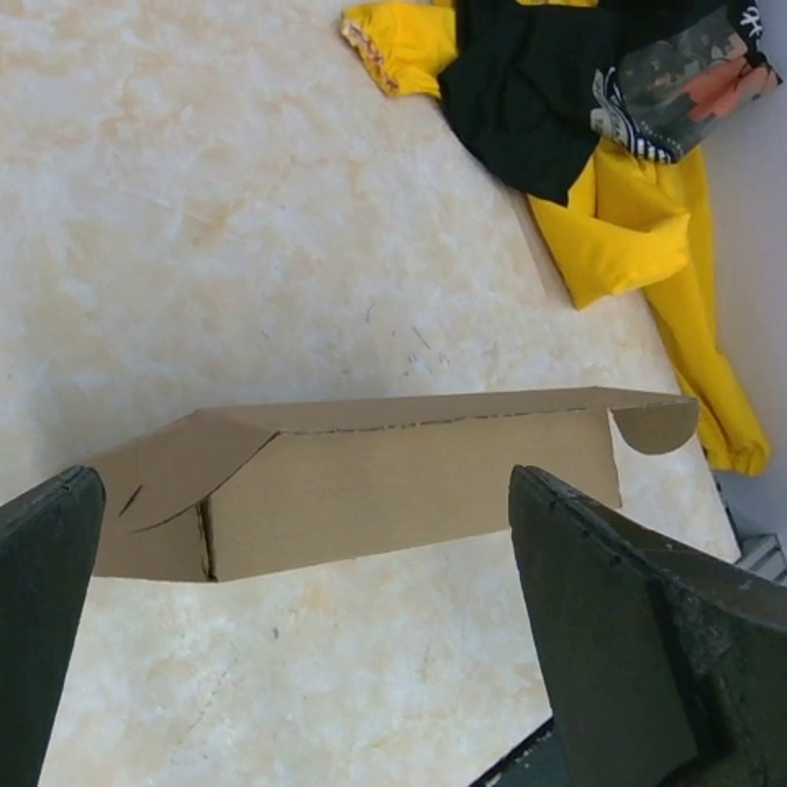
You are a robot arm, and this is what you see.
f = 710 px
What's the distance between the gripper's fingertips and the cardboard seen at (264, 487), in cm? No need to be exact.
It measures 12 cm.

